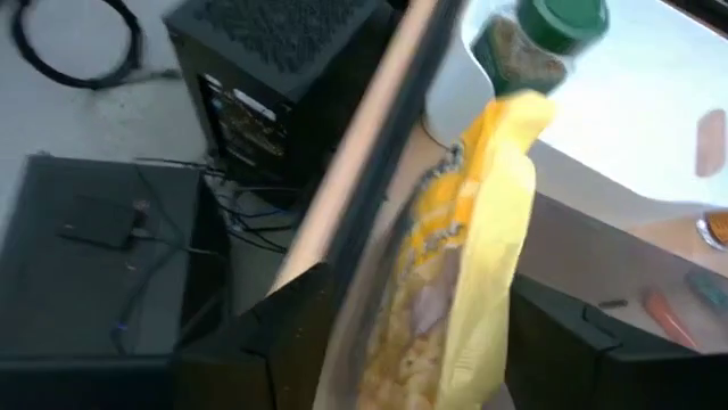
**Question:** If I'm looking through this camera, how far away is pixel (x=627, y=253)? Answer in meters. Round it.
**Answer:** 0.19 meters

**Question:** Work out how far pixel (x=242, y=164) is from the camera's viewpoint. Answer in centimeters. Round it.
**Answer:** 93 centimeters

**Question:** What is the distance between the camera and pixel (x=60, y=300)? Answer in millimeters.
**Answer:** 484 millimeters

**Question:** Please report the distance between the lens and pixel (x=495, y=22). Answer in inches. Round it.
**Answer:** 8 inches

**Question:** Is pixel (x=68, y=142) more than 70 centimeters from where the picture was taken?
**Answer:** yes

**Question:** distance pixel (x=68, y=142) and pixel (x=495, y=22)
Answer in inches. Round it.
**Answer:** 47 inches

